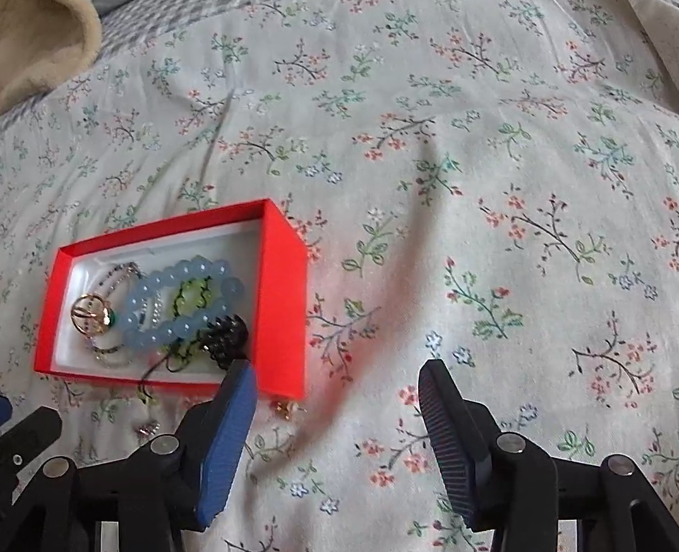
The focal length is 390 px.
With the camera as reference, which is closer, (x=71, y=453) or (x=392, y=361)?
(x=392, y=361)

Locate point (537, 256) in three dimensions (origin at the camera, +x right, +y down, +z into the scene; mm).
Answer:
(114, -11, 202)

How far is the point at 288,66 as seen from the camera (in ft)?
1.12

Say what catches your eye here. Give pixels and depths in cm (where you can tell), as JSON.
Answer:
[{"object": "small gold earring", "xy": [285, 405], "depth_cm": 20.2}, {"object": "blue bead bracelet", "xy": [180, 299]}, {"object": "red box", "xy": [283, 311], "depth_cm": 19.0}, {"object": "black clip", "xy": [225, 337], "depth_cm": 17.8}]

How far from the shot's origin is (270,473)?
0.19m

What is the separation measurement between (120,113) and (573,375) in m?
0.51

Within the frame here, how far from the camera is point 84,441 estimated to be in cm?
22.5

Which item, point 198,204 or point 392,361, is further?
point 198,204

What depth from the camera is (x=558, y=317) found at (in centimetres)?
18.6

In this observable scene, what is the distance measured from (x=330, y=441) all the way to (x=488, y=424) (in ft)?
0.38

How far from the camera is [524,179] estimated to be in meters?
0.22

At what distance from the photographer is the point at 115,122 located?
0.39 m

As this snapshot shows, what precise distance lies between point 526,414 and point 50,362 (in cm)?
29.6

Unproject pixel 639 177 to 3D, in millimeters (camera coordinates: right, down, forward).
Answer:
(203, -66, 199)

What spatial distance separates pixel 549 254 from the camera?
201 millimetres

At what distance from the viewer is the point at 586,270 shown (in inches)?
7.51

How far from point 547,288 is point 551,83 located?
0.21 m
